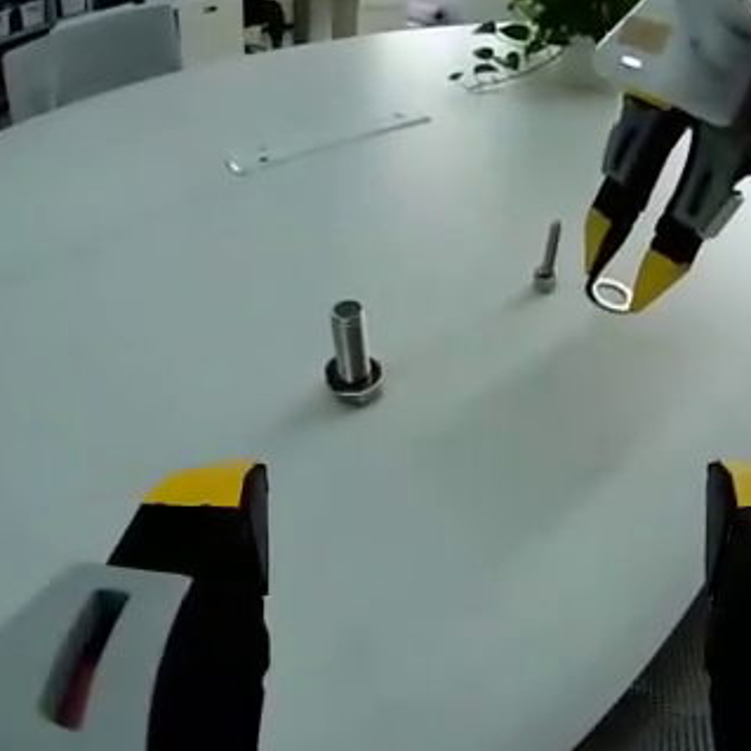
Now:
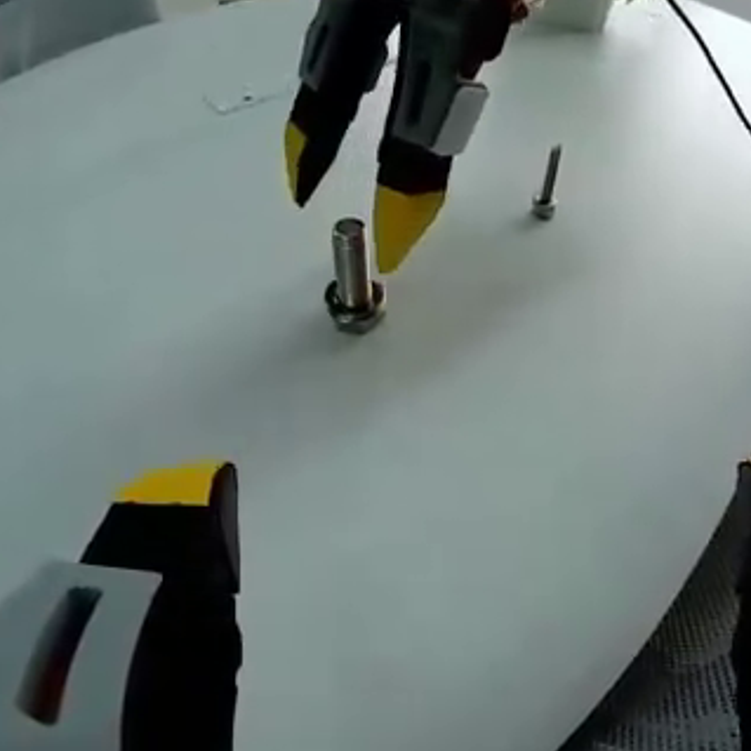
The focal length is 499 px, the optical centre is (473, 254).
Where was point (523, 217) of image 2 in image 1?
[524, 292]
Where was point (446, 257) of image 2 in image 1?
[447, 331]
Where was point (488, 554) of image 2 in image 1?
[467, 618]
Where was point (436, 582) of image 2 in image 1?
[417, 641]
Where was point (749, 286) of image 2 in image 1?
[749, 357]
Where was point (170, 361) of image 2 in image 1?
[180, 420]
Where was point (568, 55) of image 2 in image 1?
[583, 116]
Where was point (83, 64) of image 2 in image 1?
[108, 110]
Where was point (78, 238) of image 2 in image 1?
[97, 292]
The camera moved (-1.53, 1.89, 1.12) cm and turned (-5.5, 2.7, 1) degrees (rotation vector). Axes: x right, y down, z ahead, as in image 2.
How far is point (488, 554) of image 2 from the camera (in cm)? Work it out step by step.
Match in image 1: (467, 618)
Lens distortion: too large to triangulate
Depth: about 18.8 cm
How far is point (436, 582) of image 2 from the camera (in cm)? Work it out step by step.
Match in image 1: (417, 641)
Lens distortion: too large to triangulate
Depth: about 17.5 cm
